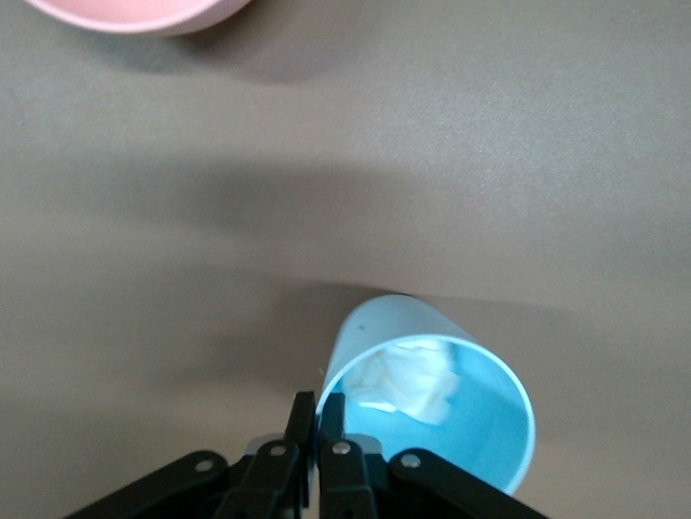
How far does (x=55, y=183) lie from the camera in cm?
22.2

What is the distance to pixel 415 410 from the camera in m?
0.199

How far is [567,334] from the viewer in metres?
0.212

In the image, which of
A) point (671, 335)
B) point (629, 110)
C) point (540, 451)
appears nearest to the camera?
point (629, 110)

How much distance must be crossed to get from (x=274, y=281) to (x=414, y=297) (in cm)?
7.3

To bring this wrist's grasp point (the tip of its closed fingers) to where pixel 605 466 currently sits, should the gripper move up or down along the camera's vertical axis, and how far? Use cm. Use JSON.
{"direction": "down", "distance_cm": 5.3}

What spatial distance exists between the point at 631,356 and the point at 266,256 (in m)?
0.195

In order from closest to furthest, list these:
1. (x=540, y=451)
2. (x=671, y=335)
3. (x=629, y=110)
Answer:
(x=629, y=110), (x=671, y=335), (x=540, y=451)

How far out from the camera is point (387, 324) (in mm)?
159

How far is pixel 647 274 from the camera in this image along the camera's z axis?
7.95 inches

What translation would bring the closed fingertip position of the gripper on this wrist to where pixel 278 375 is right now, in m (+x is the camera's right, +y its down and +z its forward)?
(-0.028, 0.004, 0.070)

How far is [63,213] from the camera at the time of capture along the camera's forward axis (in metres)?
0.225

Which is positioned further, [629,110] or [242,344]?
[242,344]

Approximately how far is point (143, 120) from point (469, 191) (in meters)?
0.167

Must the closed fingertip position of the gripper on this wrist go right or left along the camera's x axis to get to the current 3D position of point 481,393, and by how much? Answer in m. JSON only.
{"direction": "right", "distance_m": 0.068}

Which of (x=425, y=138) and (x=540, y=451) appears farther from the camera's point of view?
(x=540, y=451)

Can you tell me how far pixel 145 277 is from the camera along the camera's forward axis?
0.229m

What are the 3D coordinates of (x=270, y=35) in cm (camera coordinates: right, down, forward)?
(-3.7, -10.6, 19.5)

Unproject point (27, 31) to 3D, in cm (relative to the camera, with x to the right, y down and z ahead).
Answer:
(-15.9, -11.4, 20.6)

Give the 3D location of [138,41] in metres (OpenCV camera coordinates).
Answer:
(-0.102, -0.107, 0.202)

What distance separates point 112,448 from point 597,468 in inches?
11.21

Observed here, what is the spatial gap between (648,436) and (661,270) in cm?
9.1

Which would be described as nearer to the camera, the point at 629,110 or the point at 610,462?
the point at 629,110

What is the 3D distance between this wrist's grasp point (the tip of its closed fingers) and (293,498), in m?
0.054

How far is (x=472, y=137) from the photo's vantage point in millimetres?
196

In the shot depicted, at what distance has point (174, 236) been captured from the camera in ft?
0.728

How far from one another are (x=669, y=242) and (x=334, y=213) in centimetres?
16.2
